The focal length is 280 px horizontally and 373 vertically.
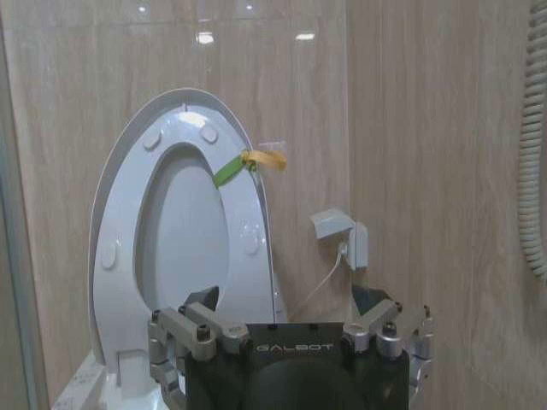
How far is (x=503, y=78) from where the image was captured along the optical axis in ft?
1.157

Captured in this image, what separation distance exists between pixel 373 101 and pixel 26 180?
1064 mm

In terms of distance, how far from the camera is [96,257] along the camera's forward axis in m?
0.563

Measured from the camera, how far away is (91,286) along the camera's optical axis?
558 mm

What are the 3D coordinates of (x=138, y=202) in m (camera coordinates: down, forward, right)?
(-0.012, 0.588, -0.294)

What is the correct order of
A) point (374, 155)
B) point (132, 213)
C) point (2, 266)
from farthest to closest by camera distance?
point (2, 266)
point (374, 155)
point (132, 213)

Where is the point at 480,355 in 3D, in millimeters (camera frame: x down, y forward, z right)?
(163, 408, 306)

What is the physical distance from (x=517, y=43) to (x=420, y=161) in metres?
0.216

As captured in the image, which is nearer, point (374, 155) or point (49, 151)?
point (374, 155)

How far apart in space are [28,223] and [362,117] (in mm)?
1069

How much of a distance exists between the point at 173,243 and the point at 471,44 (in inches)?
24.31

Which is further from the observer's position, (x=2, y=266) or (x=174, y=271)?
(x=2, y=266)

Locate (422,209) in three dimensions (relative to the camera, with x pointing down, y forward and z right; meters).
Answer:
(-0.001, 0.538, 0.287)

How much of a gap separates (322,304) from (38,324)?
3.062 ft

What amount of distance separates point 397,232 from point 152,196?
1.837ft

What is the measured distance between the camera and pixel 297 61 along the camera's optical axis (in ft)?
2.933

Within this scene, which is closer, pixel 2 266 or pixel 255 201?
pixel 255 201

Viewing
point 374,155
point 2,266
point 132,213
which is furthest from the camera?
point 2,266

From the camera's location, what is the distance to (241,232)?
22.74 inches

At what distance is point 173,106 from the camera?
0.648 m

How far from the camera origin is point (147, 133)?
61.6 centimetres

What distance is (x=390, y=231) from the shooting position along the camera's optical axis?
0.673 meters

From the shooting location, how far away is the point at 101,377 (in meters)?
0.600
